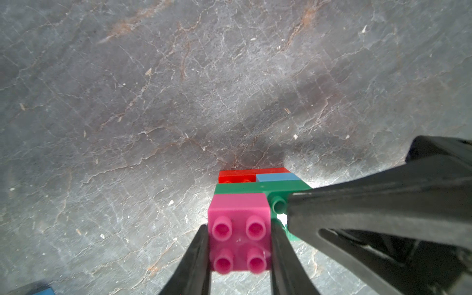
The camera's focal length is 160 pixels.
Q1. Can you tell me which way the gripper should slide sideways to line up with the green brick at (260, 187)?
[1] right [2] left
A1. 1

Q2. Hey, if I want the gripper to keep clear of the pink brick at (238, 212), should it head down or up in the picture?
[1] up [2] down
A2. 2

